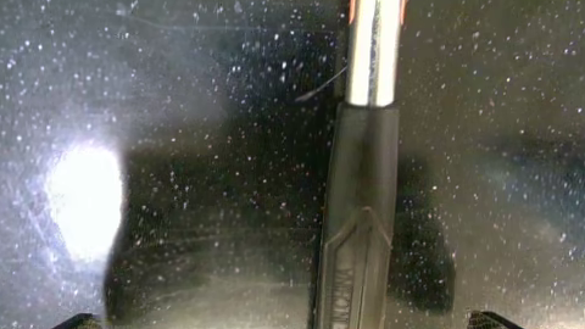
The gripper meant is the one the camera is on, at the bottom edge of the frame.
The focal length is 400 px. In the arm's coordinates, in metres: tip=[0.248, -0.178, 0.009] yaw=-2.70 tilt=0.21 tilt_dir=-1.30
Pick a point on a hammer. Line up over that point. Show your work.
Hammer: pixel (355, 243)
Where the gripper would land: (286, 314)
Offset right in the image ≈ 0.015 m
Offset up in the image ≈ 0.023 m
Image right, in the arm's axes = (cos(yaw), sin(yaw)) = (cos(-2.70), sin(-2.70)) = (-0.904, -0.427)
Image up, in the arm's axes = (-sin(yaw), cos(yaw)) = (0.427, -0.904)
Move = offset right × image right + offset up × image up = 0.015 × (-0.904, -0.427) + 0.023 × (0.427, -0.904) = (-0.004, -0.027) m
New position = tip + move = (0.248, -0.178) + (-0.004, -0.027) = (0.244, -0.205) m
Distance to move = √((-0.004)² + (-0.027)²) = 0.027 m
Already lined up (within 0.02 m)? 0.027 ≥ 0.02, so no
